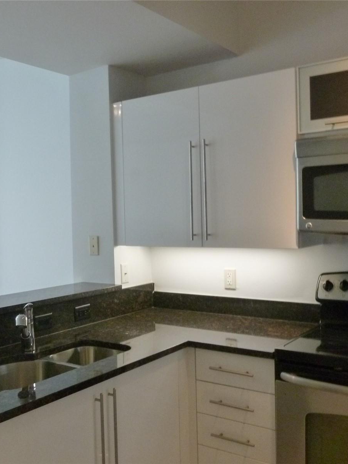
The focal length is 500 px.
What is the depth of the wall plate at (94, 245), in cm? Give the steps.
Edge pixels: (94, 235), (94, 255)
Real size ≈ 12.3 cm
Size in the image = 255 − 235 = 20 px
Depth = focal length × real size / size in the image = 500 × 12.3 / 20 = 307.5 cm
